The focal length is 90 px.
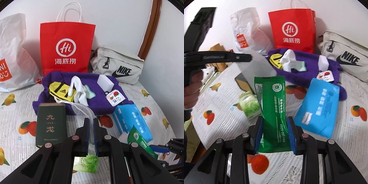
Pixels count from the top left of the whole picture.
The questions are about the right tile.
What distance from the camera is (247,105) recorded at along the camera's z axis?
244 millimetres

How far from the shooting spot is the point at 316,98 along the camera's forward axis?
186 millimetres

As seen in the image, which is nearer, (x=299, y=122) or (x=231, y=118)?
(x=299, y=122)

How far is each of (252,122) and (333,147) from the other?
216 mm

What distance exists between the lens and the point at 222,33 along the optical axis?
66.0 centimetres

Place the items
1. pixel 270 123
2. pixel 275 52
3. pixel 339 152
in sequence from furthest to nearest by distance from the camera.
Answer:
pixel 275 52 > pixel 270 123 > pixel 339 152

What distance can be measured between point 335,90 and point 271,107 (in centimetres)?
17.4

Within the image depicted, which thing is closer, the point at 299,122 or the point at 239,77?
the point at 299,122

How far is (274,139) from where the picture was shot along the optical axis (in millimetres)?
107

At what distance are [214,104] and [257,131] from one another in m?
0.318

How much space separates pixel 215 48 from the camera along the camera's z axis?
0.715 metres

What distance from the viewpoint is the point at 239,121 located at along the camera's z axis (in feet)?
0.779

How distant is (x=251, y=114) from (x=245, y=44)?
0.421 metres

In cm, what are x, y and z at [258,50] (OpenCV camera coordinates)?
(-10.5, -25.2, 48.0)

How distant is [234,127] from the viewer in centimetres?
22.3

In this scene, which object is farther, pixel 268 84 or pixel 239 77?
pixel 239 77

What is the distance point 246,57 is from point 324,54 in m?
0.381

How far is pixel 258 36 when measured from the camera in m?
0.422

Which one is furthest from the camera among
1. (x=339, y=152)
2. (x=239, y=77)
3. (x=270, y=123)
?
(x=239, y=77)

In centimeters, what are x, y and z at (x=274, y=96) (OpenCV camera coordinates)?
(-0.3, 0.6, 13.8)

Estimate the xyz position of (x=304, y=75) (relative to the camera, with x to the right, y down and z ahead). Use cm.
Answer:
(11.1, -6.5, 32.9)

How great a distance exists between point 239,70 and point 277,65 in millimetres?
225

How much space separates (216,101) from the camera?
0.311m
